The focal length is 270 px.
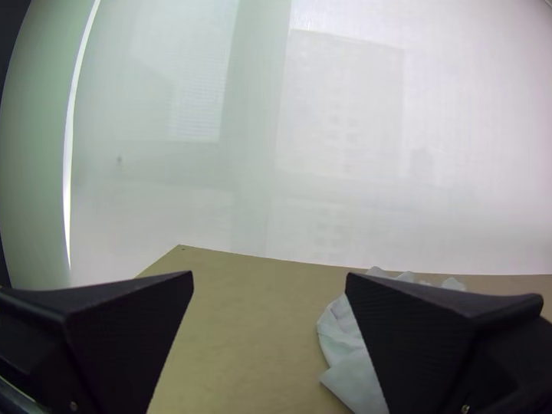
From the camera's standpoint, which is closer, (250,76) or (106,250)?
(250,76)

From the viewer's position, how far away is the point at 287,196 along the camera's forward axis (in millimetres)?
570

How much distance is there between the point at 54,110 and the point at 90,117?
184 mm

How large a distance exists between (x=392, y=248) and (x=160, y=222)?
21.78 inches

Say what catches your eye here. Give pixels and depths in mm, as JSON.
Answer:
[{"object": "t-shirt", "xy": [349, 349], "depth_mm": 285}]

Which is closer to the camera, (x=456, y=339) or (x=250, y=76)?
(x=456, y=339)

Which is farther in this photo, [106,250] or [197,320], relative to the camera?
[106,250]

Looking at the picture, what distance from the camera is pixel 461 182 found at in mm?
543

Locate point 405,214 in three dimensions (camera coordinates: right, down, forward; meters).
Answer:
(0.299, 0.016, 0.563)

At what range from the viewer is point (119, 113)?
0.55m

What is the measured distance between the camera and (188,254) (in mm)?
535

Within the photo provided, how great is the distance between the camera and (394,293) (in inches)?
2.79

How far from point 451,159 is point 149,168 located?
728 millimetres

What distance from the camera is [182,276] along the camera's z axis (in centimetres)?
9.3

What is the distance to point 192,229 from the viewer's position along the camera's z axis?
23.30 inches

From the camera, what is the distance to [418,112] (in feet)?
1.72

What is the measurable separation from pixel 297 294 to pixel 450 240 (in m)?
0.43

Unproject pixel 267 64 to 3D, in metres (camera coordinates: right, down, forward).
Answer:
(-0.016, -0.311, 0.519)
